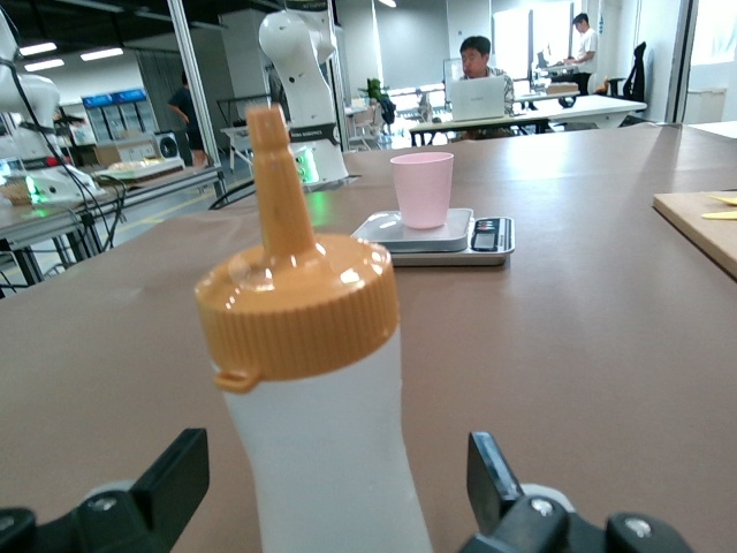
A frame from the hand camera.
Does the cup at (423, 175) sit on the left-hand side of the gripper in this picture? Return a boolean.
False

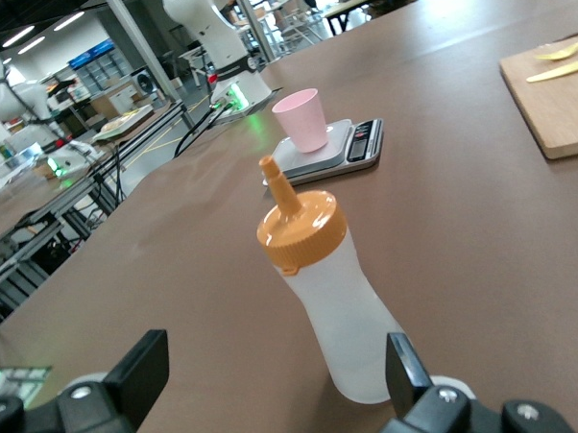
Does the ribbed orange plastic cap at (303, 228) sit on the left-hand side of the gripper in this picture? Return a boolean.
False

